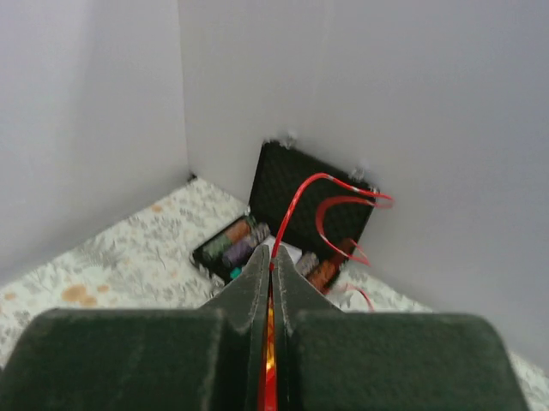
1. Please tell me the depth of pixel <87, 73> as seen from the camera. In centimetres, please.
~68.8 cm
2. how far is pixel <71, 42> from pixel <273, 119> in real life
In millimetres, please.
~432 mm
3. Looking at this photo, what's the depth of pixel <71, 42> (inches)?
~25.0 in
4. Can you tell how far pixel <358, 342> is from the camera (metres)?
~0.032 m
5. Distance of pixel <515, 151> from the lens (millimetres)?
~546 mm
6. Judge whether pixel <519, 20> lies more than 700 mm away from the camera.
no
